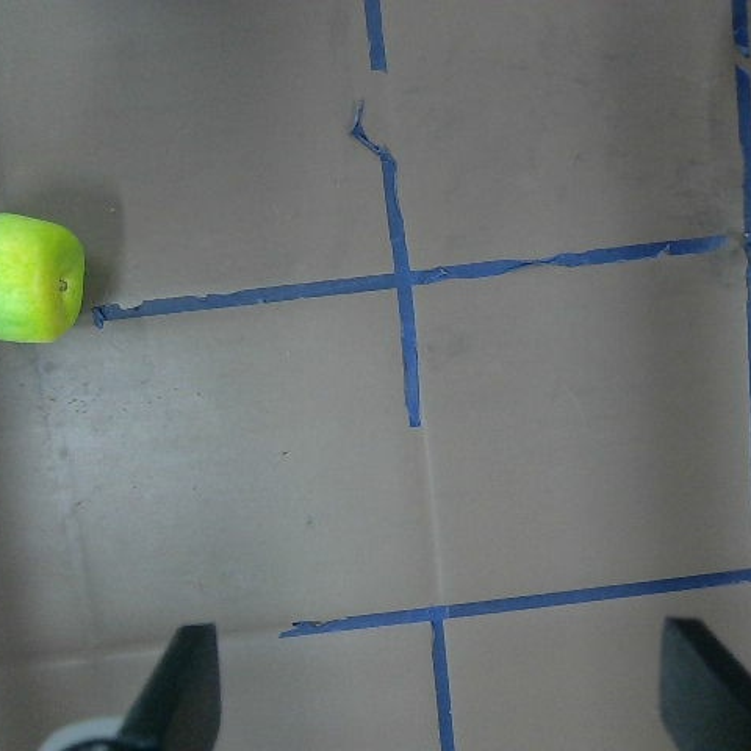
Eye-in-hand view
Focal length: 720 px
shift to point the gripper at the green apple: left 0.222 meters / up 0.094 meters
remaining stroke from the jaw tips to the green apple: 0.259 meters
